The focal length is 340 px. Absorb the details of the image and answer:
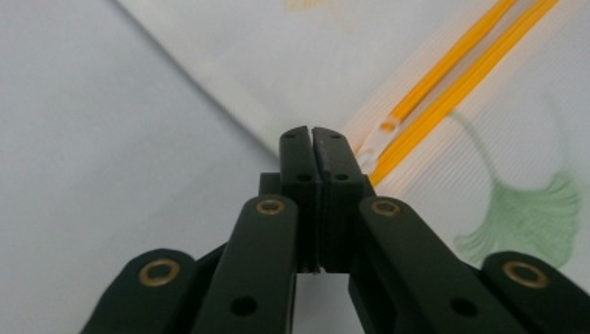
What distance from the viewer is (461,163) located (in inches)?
5.19

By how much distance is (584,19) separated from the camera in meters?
0.144

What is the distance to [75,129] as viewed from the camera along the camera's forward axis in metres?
0.128

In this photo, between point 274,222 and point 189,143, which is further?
point 189,143

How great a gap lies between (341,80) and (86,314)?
0.128 metres

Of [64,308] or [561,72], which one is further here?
[561,72]

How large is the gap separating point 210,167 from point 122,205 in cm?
3.5

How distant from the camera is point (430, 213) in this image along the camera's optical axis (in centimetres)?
11.6

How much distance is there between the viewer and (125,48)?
138mm

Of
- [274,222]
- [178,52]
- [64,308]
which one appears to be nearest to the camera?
[274,222]

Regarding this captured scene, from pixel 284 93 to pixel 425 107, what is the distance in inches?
2.25

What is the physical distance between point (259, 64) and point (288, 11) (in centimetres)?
2.7

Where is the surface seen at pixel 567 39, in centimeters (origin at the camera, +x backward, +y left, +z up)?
(-14.3, -11.4, 5.3)

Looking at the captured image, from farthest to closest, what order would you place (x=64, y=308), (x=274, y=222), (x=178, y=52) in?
1. (x=178, y=52)
2. (x=64, y=308)
3. (x=274, y=222)

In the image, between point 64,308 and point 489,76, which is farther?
point 489,76

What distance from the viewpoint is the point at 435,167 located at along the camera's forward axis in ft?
0.397

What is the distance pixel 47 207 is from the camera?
0.120 meters

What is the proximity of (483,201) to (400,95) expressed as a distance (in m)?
0.051

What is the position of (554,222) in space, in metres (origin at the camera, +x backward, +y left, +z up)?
(-0.127, -0.096, -0.021)

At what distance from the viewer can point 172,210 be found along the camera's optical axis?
0.123 m

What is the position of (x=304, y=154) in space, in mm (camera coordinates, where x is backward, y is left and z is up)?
(-92, -2, 3)

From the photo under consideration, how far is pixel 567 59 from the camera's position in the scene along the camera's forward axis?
0.141 m

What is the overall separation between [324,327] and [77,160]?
108mm
